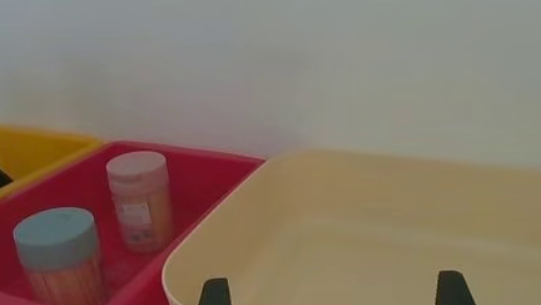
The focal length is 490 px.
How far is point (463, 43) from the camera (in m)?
0.391
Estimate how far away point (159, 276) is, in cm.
30.8
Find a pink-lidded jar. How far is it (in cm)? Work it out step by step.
Pixel: (138, 173)
Opposite edges: (134, 151), (150, 252)
Apparent size = sqrt((150 - 134)^2 + (252 - 151)^2) = 102 px
True size: about 9.0 cm
Distance = focal length * true size / apparent size = 490 * 9.0 / 102 = 43.2 cm
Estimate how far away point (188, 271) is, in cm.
32.1
